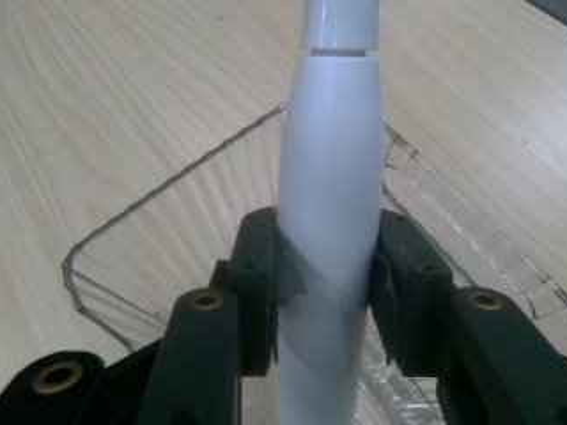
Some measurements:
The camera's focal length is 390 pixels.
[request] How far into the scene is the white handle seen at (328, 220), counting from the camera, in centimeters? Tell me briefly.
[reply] Roughly 8.4cm from the viewpoint.
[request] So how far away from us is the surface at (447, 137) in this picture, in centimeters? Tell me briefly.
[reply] Maybe 24.1cm.
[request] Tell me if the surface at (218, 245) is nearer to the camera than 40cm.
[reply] yes
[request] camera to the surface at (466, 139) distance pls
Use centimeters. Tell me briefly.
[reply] I'd estimate 24.0cm.
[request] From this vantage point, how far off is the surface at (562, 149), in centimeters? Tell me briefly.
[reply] About 23.5cm from the camera.
